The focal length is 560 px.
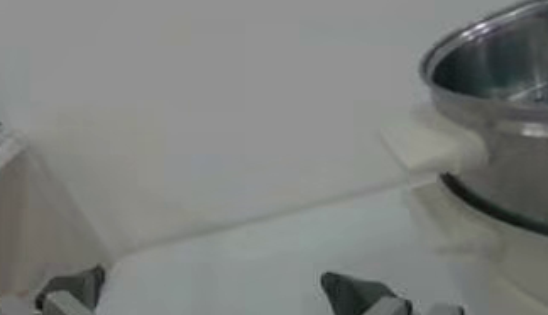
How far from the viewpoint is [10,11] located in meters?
0.651

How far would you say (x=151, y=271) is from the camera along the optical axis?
0.693 m

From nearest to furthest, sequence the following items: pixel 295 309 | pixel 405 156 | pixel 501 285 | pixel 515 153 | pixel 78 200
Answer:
pixel 515 153 → pixel 405 156 → pixel 501 285 → pixel 295 309 → pixel 78 200

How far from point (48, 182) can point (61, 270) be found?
0.136 meters

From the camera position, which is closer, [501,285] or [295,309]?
[501,285]

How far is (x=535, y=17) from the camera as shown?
1.539 ft

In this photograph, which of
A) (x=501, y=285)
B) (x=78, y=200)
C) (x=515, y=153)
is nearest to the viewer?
(x=515, y=153)

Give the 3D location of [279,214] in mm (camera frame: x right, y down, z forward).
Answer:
(5, 73, 736)

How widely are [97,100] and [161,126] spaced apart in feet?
0.293

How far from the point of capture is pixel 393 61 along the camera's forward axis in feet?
2.227

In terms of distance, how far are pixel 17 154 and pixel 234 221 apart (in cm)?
30.6

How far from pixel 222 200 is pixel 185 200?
0.050m

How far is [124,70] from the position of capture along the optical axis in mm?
678

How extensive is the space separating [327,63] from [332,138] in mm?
93

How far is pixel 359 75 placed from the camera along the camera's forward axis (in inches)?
26.92

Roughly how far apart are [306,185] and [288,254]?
113 millimetres

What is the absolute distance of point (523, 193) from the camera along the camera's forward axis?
32.6cm

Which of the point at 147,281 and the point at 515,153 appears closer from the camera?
the point at 515,153

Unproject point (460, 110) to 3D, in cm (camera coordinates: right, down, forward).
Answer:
(10.9, -2.8, 34.9)

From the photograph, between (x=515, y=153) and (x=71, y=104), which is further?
(x=71, y=104)

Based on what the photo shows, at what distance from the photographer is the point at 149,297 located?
25.34 inches

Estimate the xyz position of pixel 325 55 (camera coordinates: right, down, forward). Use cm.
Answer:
(5.9, -12.2, 67.5)

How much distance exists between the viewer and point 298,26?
0.663 m
